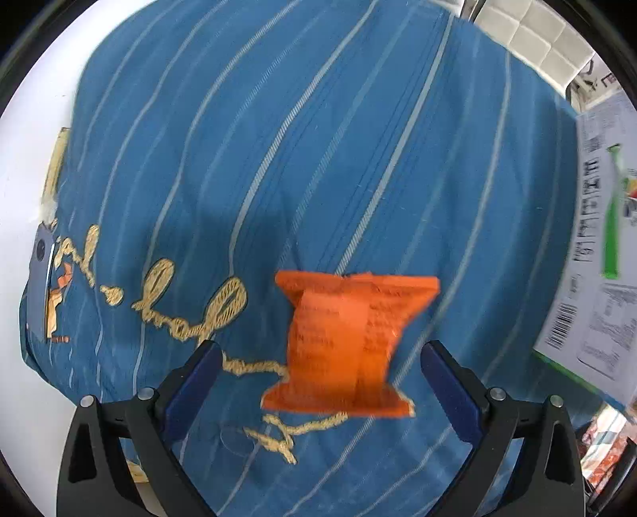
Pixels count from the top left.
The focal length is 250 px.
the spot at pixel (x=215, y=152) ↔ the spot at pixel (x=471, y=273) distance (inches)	8
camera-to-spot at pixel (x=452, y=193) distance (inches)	5
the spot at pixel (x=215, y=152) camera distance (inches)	6
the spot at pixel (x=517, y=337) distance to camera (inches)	5
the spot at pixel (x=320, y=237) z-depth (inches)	6
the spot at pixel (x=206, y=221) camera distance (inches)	6
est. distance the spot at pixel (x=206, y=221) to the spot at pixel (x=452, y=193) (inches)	7
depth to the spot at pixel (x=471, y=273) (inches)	5
